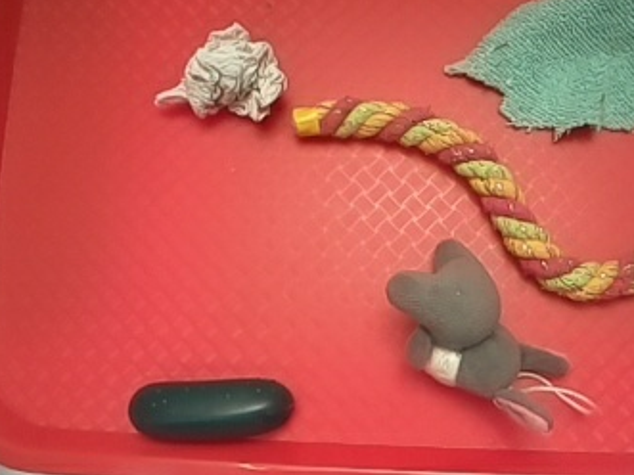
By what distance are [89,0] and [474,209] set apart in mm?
205

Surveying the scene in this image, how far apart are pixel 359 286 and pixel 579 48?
0.141 metres

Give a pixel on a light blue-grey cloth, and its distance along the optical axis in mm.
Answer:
(615, 27), 269 mm

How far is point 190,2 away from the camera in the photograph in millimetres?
306

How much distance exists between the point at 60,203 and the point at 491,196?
0.192 metres

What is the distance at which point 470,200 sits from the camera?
0.273 meters

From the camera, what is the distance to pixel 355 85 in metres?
0.289

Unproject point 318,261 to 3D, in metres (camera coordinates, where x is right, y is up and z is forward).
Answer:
(0.000, -0.010, 0.277)

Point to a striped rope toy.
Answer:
[502, 200]

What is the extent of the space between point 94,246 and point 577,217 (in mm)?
214

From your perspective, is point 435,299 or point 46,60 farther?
point 46,60

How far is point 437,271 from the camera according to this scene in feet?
0.784

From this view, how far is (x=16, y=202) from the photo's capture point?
29.9 cm

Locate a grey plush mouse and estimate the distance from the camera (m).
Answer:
[460,330], 0.229 m

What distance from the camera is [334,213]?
0.280 metres

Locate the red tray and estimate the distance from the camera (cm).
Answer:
[0, 255], 29.5 cm

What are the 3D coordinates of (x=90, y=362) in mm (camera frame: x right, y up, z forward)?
(-100, -55, 281)

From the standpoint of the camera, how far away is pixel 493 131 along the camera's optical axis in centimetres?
27.8

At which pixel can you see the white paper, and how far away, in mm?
(228, 77), 275 mm

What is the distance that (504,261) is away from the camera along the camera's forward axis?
0.873ft
